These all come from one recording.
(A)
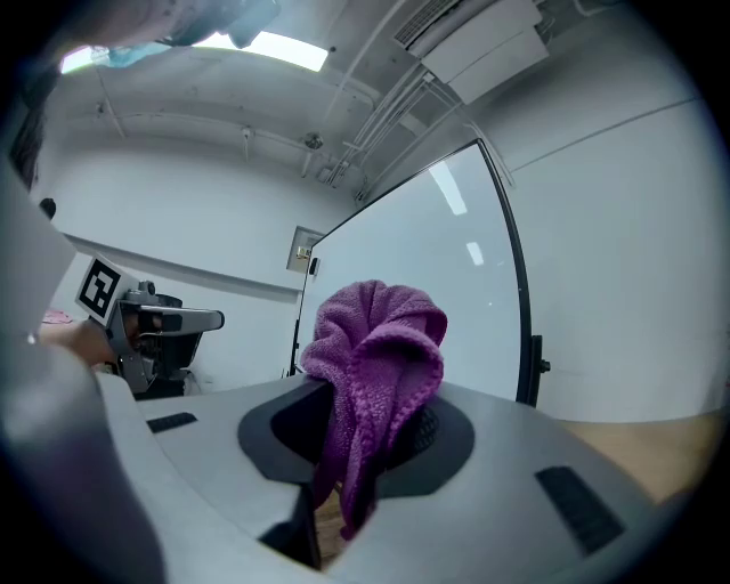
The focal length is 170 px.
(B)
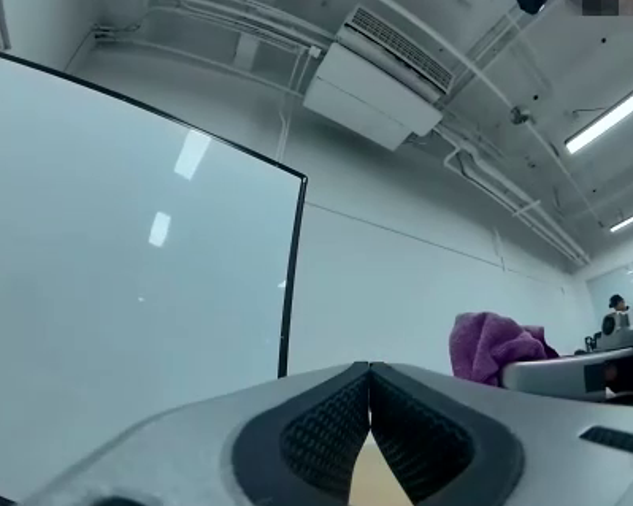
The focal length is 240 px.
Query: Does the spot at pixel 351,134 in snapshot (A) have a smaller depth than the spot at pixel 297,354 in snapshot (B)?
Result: No.
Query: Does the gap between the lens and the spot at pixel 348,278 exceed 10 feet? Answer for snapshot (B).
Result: No.
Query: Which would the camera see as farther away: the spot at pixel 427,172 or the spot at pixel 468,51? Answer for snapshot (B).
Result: The spot at pixel 427,172.
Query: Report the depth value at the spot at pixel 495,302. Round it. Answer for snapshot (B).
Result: Approx. 6 feet.
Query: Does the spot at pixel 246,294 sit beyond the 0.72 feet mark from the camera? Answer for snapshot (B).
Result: Yes.
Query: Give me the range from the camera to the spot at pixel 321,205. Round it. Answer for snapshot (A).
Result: Approx. 7 feet.
